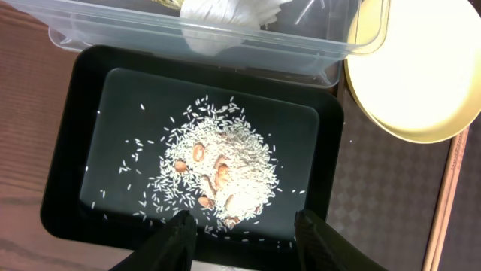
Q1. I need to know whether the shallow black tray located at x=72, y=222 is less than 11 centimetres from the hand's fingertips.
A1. No.

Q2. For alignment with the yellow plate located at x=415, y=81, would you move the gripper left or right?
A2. The answer is right.

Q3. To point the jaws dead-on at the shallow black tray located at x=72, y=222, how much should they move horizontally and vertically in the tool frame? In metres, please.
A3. Move the gripper 0.175 metres left and 0.117 metres down.

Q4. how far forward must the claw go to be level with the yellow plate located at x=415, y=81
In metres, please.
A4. The yellow plate located at x=415, y=81: 0.219 metres.

